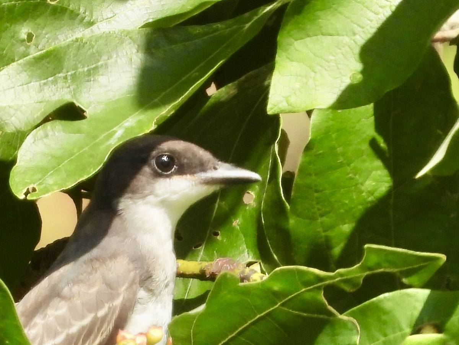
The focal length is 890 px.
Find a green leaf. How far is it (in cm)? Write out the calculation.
Position in the image: (114, 94)
Opposite edges: (11, 174), (275, 4)
Size in the image = √((275 - 11)² + (174 - 4)²) = 314 px
Physical size ≈ 8.8 cm
Depth = focal length × physical size / size in the image = 890 × 8.8 / 314 = 24.9 cm
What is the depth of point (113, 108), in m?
0.246
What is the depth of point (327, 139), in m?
0.248
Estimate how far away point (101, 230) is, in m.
0.310
